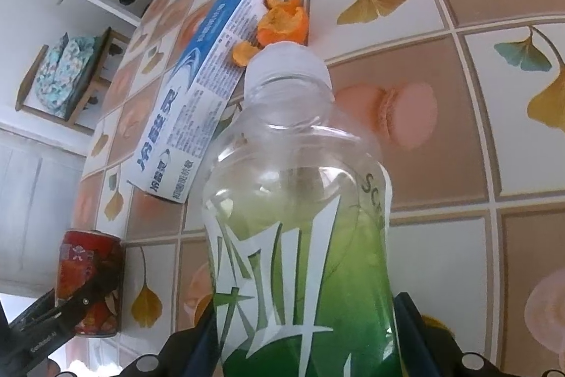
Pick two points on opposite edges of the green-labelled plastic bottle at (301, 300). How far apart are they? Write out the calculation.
Physical span: about 5.7 cm
Edge pixels: (214, 309), (391, 291)
Apparent span = sqrt((391 - 214)^2 + (309 - 291)^2) = 178 px
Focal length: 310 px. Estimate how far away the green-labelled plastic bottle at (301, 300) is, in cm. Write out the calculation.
Distance = focal length * physical span / apparent span = 310 * 5.7 / 178 = 9.9 cm
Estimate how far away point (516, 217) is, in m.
0.10
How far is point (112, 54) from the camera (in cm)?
113.1
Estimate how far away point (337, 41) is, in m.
0.17
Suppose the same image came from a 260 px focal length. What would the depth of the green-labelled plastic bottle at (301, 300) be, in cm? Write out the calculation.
Distance = focal length * physical span / apparent span = 260 * 5.7 / 178 = 8.3 cm
